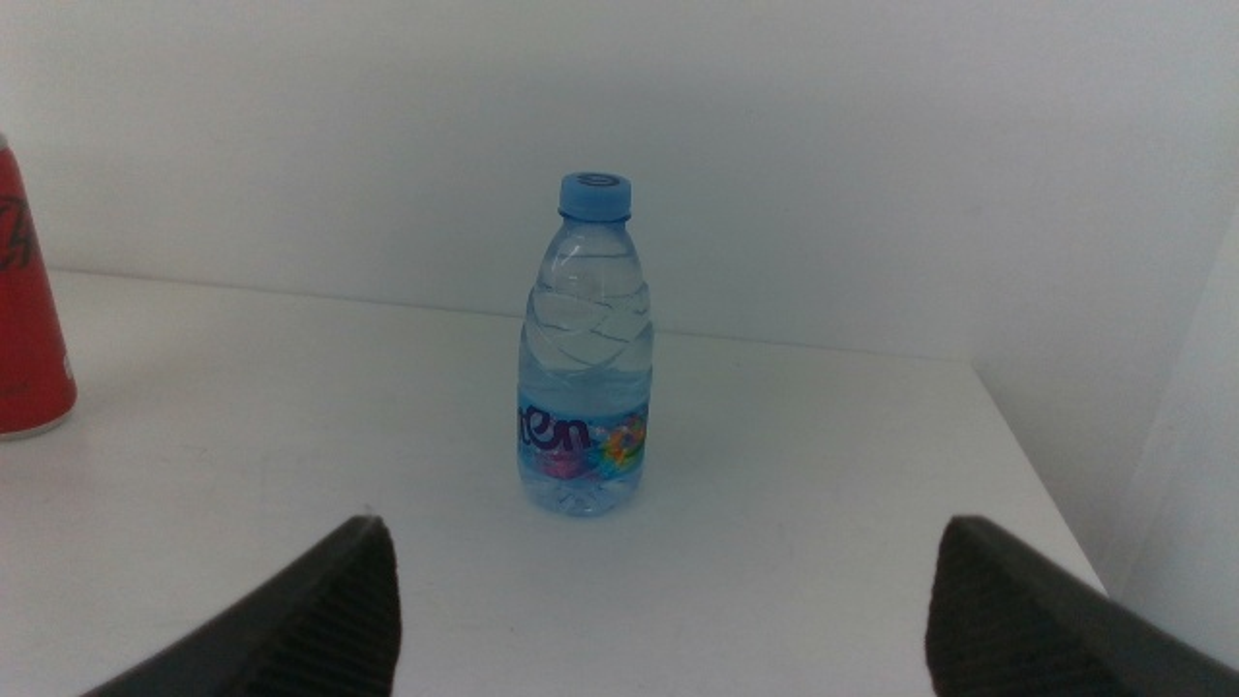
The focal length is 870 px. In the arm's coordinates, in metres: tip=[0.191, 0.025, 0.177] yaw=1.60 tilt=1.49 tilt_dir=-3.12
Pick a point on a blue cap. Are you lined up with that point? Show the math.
Blue cap: pixel (595, 194)
Where the gripper would land if lowered straight down: below the picture
Offset right in the picture ≈ -0.016 m
Offset up in the picture ≈ 0.278 m
Picture right, in the arm's axes = (cos(yaw), sin(yaw)) = (cos(1.60), sin(1.60)) = (-0.029, 1.000)
Picture up, in the arm's axes = (-sin(yaw), cos(yaw)) = (-1.000, -0.029)
Move = offset right * picture right + offset up * picture up = -0.016 * (-0.029, 1.000) + 0.278 * (-1.000, -0.029) = (-0.278, -0.024) m
Target = tip + move = (0.191, 0.025) + (-0.278, -0.024) = (-0.087, 0.001) m
Distance to move = sqrt((-0.278)^2 + (-0.024)^2) = 0.279 m
Lined up (within 0.02 m)? 0.279 >= 0.02, so no
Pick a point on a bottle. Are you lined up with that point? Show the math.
Bottle: pixel (587, 332)
Where the gripper would land if lowered straight down: below the picture
Offset right in the picture ≈ -0.013 m
Offset up in the picture ≈ 0.268 m
Picture right, in the arm's axes = (cos(yaw), sin(yaw)) = (cos(1.60), sin(1.60)) = (-0.029, 1.000)
Picture up, in the arm's axes = (-sin(yaw), cos(yaw)) = (-1.000, -0.029)
Move = offset right * picture right + offset up * picture up = -0.013 * (-0.029, 1.000) + 0.268 * (-1.000, -0.029) = (-0.268, -0.021) m
Target = tip + move = (0.191, 0.025) + (-0.268, -0.021) = (-0.077, 0.004) m
Distance to move = sqrt((-0.268)^2 + (-0.021)^2) = 0.269 m
Lined up (within 0.02 m)? 0.269 >= 0.02, so no
